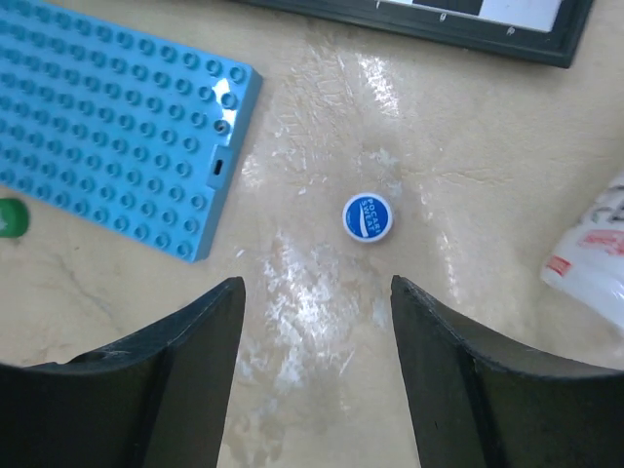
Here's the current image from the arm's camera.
The distance from the surface at column 42, row 358 to the surface at column 455, row 26 is 365 mm.
The picture puts the surface at column 498, row 110 at a depth of 217 mm.
Looking at the surface at column 176, row 353 and the surface at column 455, row 26, the camera sits closer to the surface at column 176, row 353.
The camera is separated from the surface at column 501, row 134 by 218 mm.
Comparing the surface at column 42, row 358 and the surface at column 366, row 62, the smaller distance from the camera belongs to the surface at column 366, row 62.
